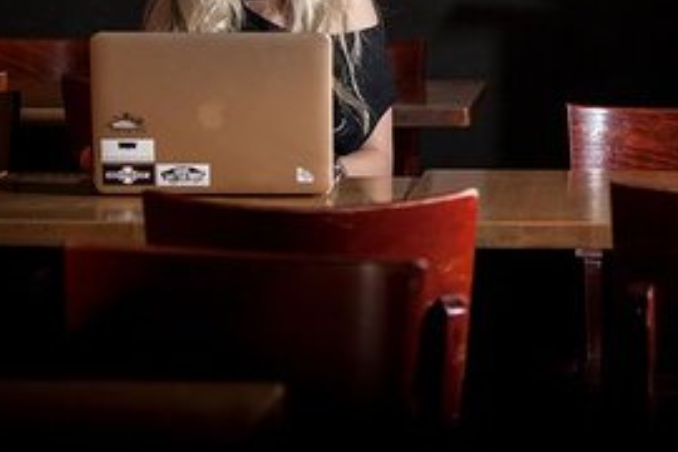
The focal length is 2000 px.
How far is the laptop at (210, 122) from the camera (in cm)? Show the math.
Edges: (90, 110), (333, 110)
Physical size ≈ 38.8 cm
Apparent size = 333 − 90 = 243 px
Distance from the camera = focal length × physical size ÷ apparent size = 2000 × 38.8 ÷ 243 = 319.3 cm
